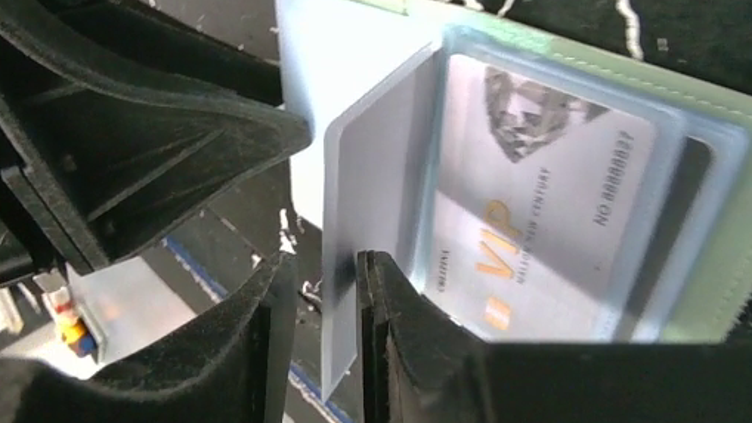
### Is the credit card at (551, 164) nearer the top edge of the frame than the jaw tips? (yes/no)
Yes.

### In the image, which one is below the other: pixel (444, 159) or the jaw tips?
The jaw tips.

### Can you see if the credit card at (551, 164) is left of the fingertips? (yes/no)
No.

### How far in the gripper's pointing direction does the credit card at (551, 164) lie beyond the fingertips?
~10 millimeters.

